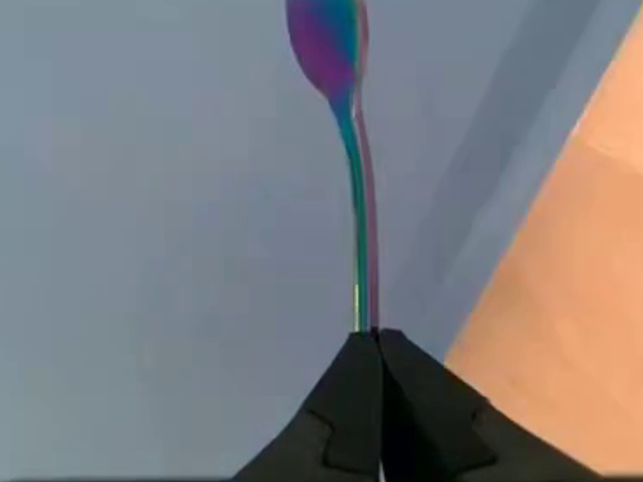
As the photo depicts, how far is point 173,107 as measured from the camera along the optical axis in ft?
0.553

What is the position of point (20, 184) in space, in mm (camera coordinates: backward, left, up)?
(-173, 91, 17)

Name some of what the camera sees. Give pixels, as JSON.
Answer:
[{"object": "fork", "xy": [336, 55]}]

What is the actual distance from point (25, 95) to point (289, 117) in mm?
79

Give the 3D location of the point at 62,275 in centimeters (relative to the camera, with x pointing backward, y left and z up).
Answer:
(-17.4, 8.0, -1.1)

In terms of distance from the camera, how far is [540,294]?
0.167 metres

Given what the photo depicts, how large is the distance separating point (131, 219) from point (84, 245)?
0.017 meters

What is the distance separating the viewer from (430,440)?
68mm

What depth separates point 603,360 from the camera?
0.167m

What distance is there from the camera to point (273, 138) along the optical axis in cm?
16.7

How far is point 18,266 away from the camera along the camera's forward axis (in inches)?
6.89

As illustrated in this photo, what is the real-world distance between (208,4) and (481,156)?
9.0 cm

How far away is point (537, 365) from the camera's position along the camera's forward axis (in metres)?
0.169

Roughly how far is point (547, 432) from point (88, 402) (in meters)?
0.144

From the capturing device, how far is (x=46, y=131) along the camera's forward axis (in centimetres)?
17.1
